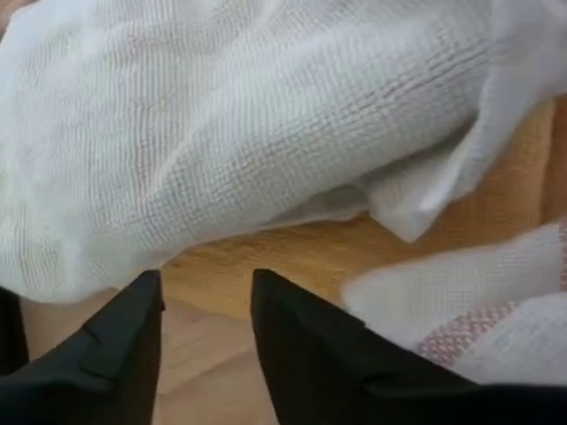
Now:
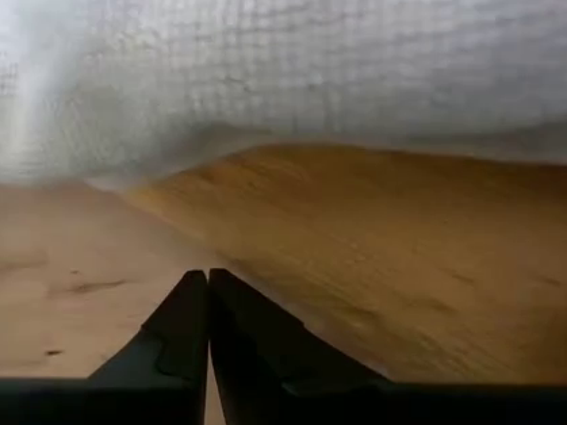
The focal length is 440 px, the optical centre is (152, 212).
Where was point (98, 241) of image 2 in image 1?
hidden
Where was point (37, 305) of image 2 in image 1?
hidden
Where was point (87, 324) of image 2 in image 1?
hidden
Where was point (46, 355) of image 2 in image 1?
hidden
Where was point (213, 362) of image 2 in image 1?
on the gripper
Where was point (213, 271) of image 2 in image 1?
on the gripper
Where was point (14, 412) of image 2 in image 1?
on the gripper
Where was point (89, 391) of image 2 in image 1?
on the gripper
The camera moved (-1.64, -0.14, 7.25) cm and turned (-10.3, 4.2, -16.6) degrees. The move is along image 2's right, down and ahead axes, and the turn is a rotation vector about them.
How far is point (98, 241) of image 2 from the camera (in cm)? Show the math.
Match in image 1: hidden, so can't triangulate
Estimated depth ≈ 13.9 cm
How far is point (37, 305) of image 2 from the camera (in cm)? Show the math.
Match in image 1: hidden, so can't triangulate
Estimated depth ≈ 14.2 cm
